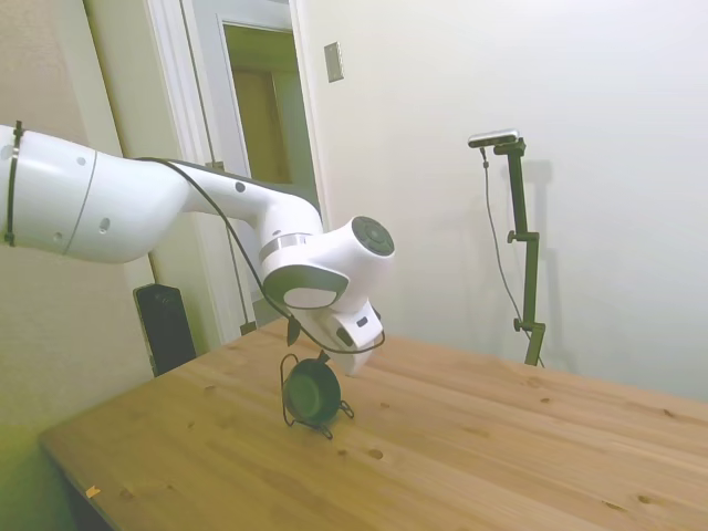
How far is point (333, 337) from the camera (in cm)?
69.6
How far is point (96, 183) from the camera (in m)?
0.392
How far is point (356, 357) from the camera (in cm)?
66.1
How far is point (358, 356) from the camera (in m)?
0.664
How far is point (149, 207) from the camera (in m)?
0.425
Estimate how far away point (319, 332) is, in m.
0.712
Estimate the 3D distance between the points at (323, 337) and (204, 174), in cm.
32.1
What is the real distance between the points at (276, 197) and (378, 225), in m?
0.143
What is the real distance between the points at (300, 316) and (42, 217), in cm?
41.8
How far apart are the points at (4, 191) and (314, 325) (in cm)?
44.8
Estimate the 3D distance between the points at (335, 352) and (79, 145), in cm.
44.8
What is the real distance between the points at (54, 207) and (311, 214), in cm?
29.6
